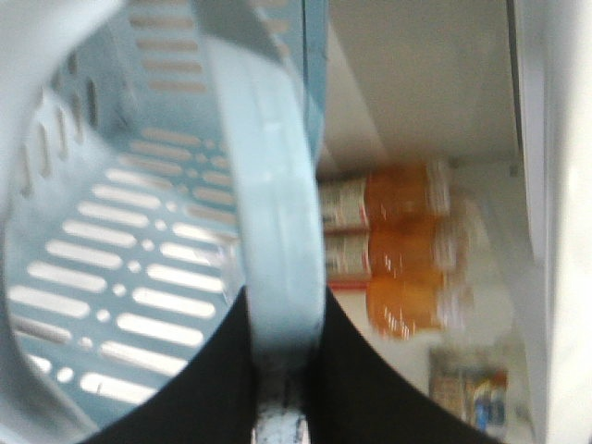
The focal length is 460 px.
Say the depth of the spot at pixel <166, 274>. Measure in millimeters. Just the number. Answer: 276
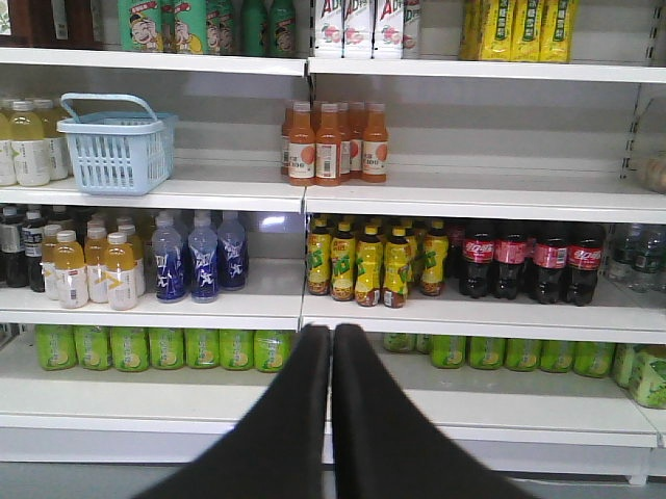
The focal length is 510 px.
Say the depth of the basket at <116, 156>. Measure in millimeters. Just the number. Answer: 1085
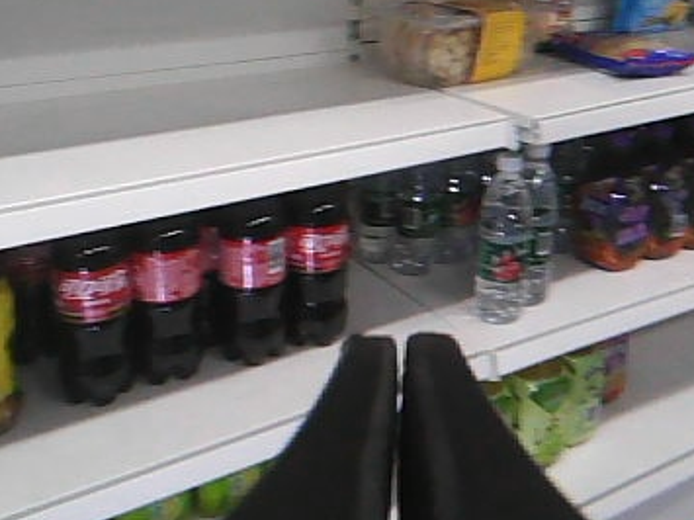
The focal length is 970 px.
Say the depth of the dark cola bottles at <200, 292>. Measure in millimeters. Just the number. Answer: 1111
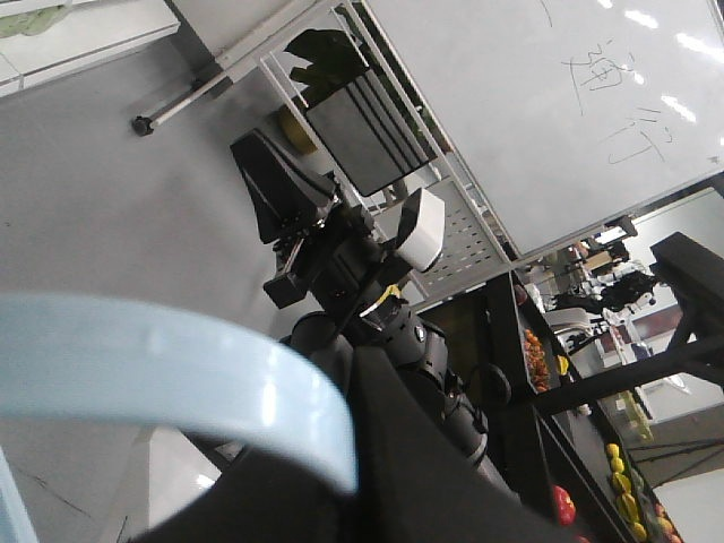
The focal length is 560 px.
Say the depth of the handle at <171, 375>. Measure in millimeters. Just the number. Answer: 61
